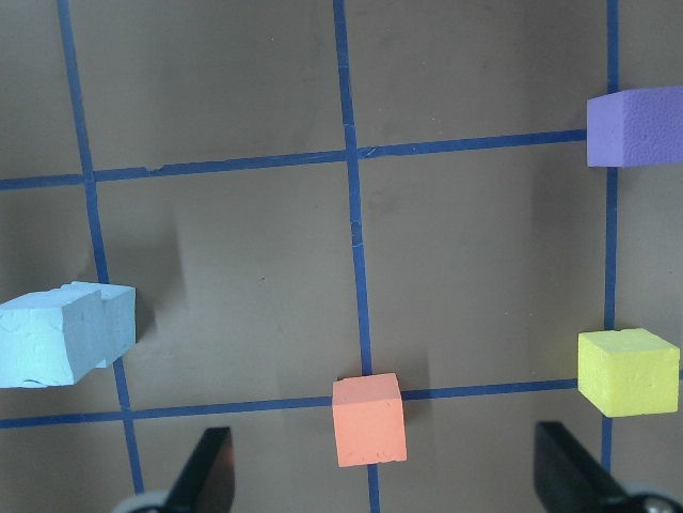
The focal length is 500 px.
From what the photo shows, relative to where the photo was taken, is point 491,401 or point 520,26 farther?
point 491,401

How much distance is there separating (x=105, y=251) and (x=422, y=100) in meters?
0.329

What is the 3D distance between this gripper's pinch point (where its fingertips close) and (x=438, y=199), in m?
0.330

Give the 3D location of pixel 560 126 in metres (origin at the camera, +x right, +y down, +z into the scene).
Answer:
(0.197, -0.118, 0.449)

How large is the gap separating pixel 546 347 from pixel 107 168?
453 mm

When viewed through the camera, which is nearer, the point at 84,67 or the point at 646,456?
the point at 84,67

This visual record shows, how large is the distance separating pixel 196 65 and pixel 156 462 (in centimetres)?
39.4

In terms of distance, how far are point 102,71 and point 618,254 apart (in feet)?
1.657

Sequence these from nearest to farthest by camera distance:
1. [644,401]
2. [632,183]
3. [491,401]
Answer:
[644,401]
[632,183]
[491,401]

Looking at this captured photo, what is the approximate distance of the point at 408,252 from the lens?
1.546ft

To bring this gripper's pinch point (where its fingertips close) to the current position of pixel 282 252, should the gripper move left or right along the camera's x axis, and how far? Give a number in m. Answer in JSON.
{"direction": "left", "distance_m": 0.070}

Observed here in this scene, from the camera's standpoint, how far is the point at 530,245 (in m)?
0.469

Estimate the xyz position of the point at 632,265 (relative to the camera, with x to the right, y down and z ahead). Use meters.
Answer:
(0.274, 0.009, 0.471)

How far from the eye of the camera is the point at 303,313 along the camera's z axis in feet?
1.584

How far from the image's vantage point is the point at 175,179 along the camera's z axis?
1.515 feet

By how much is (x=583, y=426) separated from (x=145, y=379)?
44.3 centimetres

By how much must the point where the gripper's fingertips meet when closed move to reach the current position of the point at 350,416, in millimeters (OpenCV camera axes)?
(-6, 82, 275)

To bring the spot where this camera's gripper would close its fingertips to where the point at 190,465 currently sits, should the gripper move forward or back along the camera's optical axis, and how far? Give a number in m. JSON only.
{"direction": "back", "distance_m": 0.037}

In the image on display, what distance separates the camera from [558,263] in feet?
1.547

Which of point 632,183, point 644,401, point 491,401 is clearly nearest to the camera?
point 644,401

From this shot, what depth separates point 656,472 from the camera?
1.666ft

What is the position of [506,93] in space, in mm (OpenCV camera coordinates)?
(146, -146, 445)

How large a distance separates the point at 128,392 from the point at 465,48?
0.460 meters

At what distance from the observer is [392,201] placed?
1.519 ft

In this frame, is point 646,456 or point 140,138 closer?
point 140,138

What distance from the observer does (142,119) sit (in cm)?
45.3

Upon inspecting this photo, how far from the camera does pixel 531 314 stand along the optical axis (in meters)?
0.481
